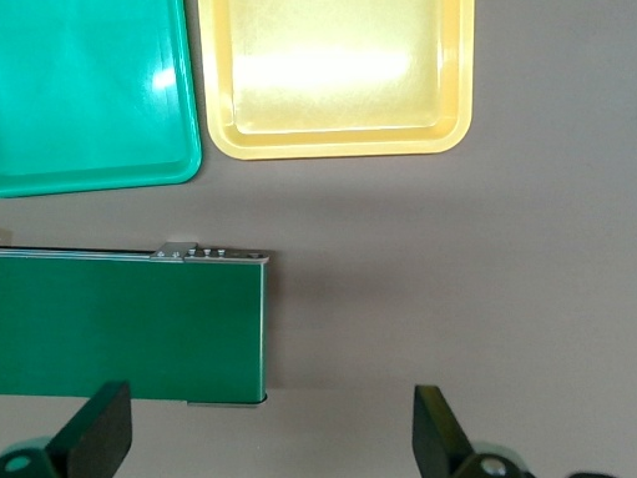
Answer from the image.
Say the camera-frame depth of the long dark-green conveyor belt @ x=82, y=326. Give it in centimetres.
47.9 cm

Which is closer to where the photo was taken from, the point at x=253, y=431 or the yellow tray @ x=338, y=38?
the yellow tray @ x=338, y=38

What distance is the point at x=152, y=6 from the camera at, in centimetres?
47.4 cm

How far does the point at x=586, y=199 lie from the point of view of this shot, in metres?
0.528 m

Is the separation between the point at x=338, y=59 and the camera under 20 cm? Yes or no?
no

